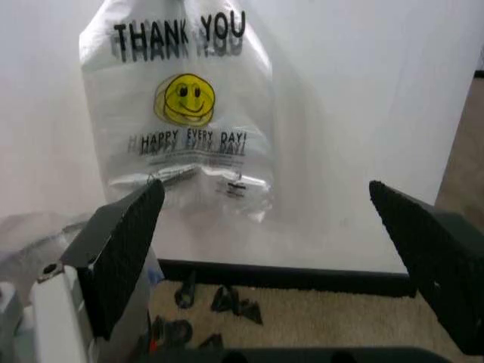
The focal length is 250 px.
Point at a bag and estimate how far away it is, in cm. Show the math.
Location: (177, 71)
Edge pixels: (90, 110), (273, 110)
Span in the image = 273 - 90 = 183 px
Physical span ~ 31.2 cm
Distance from the camera = focal length * physical span / span in the image = 250 * 31.2 / 183 = 42.6 cm
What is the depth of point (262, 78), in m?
0.39
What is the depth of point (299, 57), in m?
0.44
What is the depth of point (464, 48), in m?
0.41
